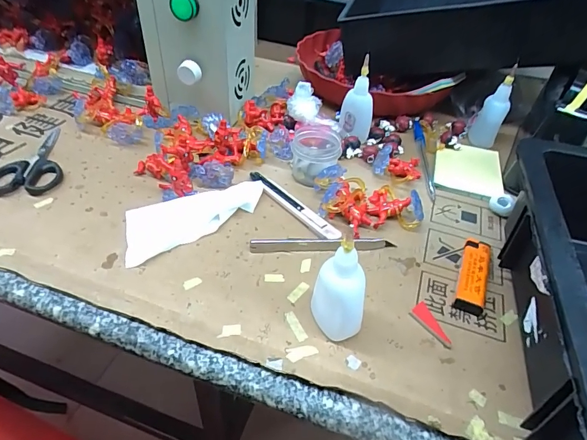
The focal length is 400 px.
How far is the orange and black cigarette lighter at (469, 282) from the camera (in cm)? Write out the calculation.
Edge pixels: (480, 241), (466, 312)
Real size across the view ≈ 6.4 cm
Size in the image = √((480 − 466)² + (312 − 241)²) = 72 px
Depth = focal length × real size / size in the image = 400 × 6.4 / 72 = 35.6 cm
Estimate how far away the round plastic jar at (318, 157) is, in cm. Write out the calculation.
Edge pixels: (312, 125), (312, 186)
Real size across the view ≈ 6.8 cm
Size in the image = 186 − 125 = 61 px
Depth = focal length × real size / size in the image = 400 × 6.8 / 61 = 44.6 cm
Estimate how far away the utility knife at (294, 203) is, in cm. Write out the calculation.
Edge pixels: (250, 173), (339, 239)
Real size across the view ≈ 11.2 cm
Size in the image = √((339 − 250)² + (239 − 173)²) = 111 px
Depth = focal length × real size / size in the image = 400 × 11.2 / 111 = 40.4 cm
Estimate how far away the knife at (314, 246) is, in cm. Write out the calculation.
Edge pixels: (249, 246), (393, 243)
Real size across the view ≈ 13.4 cm
Size in the image = √((393 − 249)² + (246 − 243)²) = 144 px
Depth = focal length × real size / size in the image = 400 × 13.4 / 144 = 37.2 cm
